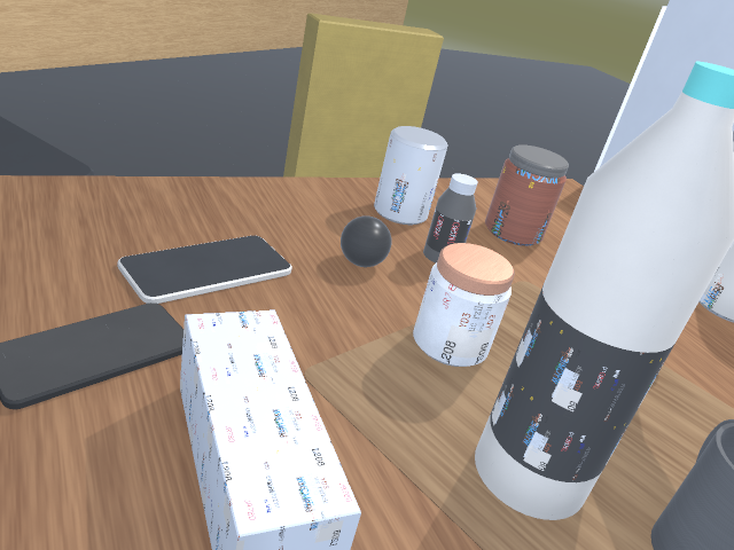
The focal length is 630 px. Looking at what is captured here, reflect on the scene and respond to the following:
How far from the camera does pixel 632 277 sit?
354 mm

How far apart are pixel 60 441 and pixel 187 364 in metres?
0.096

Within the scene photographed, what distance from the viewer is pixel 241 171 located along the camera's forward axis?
7.795ft

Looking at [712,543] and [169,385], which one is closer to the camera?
[712,543]

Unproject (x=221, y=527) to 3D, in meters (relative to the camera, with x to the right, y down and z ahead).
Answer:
(-0.080, 0.140, 0.351)

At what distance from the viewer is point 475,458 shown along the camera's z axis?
0.490 meters

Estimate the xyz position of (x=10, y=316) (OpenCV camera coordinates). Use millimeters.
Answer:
(-294, 35, 522)

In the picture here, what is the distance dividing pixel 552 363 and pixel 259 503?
0.198 meters

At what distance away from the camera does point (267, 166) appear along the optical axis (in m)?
2.464

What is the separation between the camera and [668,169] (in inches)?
13.34

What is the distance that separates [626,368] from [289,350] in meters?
0.221

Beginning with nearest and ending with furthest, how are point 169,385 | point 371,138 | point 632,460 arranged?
point 169,385 → point 632,460 → point 371,138

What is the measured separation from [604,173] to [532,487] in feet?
0.726

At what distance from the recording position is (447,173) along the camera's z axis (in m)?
2.808

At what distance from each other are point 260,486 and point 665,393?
1.462ft

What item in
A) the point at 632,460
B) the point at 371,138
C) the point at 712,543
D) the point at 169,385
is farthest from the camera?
the point at 371,138

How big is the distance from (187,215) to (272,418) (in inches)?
15.88

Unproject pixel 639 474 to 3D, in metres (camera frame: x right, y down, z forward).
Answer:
(0.221, 0.162, 0.514)

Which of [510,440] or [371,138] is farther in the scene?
[371,138]

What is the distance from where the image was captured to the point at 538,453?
0.428 m

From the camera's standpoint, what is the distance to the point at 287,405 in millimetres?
399

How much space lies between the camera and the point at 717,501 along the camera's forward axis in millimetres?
400

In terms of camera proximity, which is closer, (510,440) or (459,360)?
(510,440)
